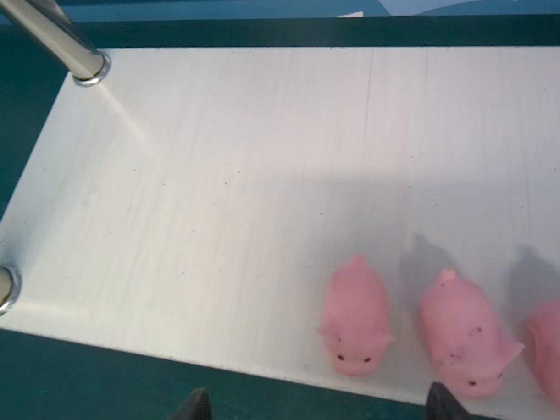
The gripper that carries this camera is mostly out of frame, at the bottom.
Is the end pig at column 355, row 317 found on the right side of the jaws from the camera's view?
Options: Yes | No
Answer: Yes
How much farther forward along the gripper's pointing direction is the end pig at column 355, row 317 than the fingertips?
Options: 1.6 in | 0.8 in | 1.1 in
Answer: 1.6 in
